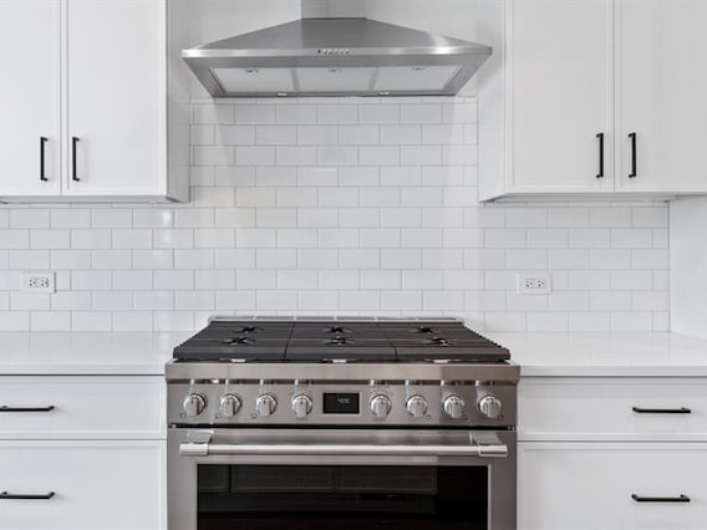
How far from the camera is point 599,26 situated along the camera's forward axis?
222 cm

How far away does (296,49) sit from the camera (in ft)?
6.74

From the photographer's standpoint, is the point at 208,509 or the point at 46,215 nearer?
the point at 208,509

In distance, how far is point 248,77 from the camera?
2277 mm

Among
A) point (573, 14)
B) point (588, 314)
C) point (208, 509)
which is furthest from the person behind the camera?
point (588, 314)

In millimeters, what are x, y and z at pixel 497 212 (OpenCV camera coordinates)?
(597, -220, 2614)

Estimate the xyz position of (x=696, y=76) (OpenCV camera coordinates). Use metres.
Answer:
(1.20, -0.66, 2.23)

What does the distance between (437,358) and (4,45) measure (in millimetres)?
1845

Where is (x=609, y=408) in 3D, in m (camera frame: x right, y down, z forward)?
(0.77, 0.43, 1.91)

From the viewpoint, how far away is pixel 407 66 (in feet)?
7.13

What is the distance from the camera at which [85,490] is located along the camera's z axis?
189cm

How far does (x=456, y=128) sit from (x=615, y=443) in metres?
1.36

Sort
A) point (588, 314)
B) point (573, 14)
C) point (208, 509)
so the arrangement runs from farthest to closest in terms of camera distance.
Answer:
1. point (588, 314)
2. point (573, 14)
3. point (208, 509)

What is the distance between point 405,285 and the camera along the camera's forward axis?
8.58 feet

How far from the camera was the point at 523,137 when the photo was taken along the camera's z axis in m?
2.23

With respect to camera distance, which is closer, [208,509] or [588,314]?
[208,509]

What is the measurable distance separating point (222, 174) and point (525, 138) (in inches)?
47.7

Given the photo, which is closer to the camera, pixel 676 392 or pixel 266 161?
pixel 676 392

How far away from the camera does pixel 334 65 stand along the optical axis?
2.14 metres

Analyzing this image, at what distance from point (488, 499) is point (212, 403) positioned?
868 mm

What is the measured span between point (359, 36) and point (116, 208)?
121 cm

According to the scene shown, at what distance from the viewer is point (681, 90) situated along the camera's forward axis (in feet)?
7.33

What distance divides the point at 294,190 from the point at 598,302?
1343mm
